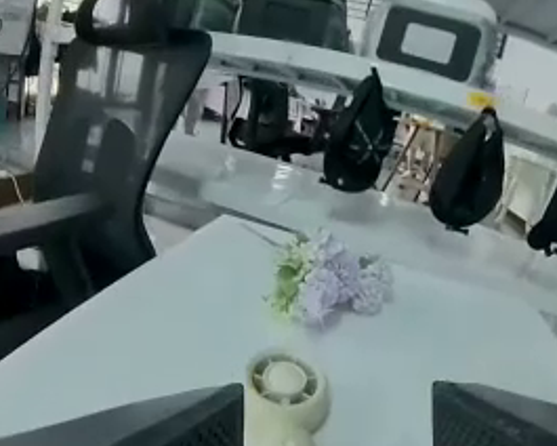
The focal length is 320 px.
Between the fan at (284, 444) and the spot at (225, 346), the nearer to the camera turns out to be the fan at (284, 444).
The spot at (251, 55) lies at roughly 0.719 metres from the camera.
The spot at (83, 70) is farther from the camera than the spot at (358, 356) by 0.457 metres.
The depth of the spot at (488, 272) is 0.676 metres.
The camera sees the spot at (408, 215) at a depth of 1.006 metres.
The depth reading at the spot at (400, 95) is 0.658 metres.
